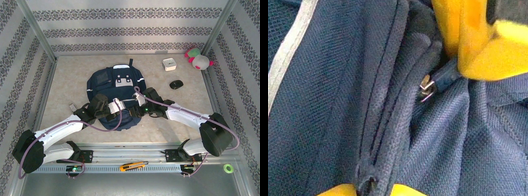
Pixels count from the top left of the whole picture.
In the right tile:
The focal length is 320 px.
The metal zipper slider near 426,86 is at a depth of 4.6 inches.
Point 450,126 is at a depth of 4.8 inches.
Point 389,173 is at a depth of 3.4 inches.
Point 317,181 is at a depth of 4.7 inches.
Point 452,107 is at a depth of 4.7 inches.
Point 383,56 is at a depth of 4.5 inches.
